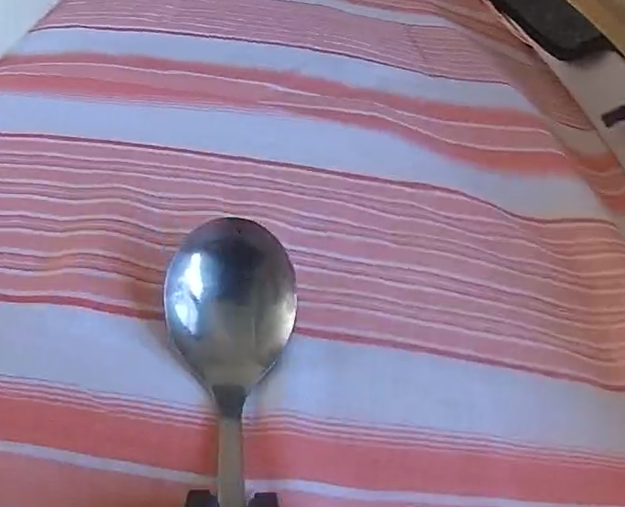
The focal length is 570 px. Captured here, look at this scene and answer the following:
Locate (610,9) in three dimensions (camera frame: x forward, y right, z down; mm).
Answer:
(315, 202, -171)

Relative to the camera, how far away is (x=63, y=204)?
0.567 ft

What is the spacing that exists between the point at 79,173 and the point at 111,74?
7.5 cm

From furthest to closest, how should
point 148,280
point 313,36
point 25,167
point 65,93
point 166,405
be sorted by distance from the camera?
point 313,36 > point 65,93 > point 25,167 > point 148,280 > point 166,405

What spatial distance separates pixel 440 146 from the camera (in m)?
0.247

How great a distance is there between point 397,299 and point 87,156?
0.394 feet

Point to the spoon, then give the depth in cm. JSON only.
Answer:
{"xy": [230, 311], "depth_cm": 13.8}

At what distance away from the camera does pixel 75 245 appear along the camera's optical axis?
160mm

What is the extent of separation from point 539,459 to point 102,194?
16.0cm

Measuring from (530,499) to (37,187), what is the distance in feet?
0.600

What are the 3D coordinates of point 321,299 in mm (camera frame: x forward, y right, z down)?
(168, 3, 14)

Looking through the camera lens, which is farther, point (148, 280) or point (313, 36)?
point (313, 36)

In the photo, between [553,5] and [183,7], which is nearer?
[183,7]

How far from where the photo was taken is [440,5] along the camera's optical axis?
422mm

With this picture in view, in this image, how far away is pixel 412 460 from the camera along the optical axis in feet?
0.450

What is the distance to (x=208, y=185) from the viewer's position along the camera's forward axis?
194 millimetres

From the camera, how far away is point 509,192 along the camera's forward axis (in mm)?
237

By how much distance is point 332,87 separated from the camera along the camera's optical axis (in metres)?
0.264
